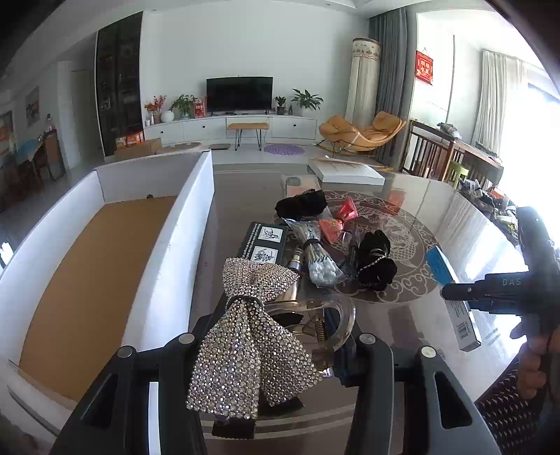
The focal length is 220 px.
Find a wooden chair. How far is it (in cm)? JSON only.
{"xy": [431, 154], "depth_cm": 180.0}
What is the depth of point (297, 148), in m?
2.555
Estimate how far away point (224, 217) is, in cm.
40.1
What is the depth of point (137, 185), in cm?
42.2
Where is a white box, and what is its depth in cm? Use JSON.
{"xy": [175, 245], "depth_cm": 20.0}
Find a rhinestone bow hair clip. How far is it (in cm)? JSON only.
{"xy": [245, 336], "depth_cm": 8.0}
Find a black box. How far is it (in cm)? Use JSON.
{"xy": [263, 242], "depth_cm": 29.8}
